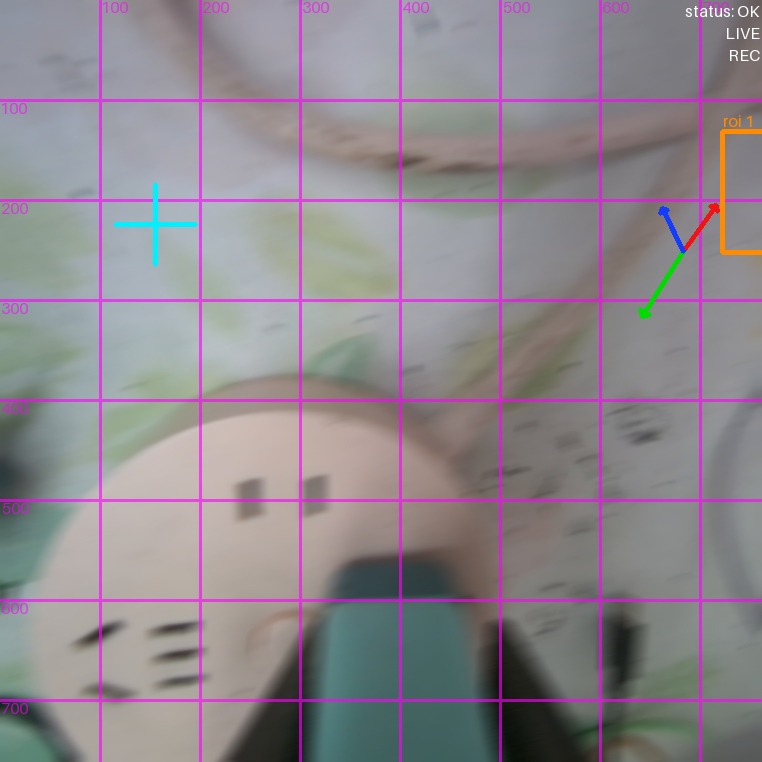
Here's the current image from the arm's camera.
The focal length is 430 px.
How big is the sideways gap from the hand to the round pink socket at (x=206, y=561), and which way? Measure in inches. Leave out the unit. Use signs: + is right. -1.5
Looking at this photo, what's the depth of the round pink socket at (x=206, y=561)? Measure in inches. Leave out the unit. 3.2
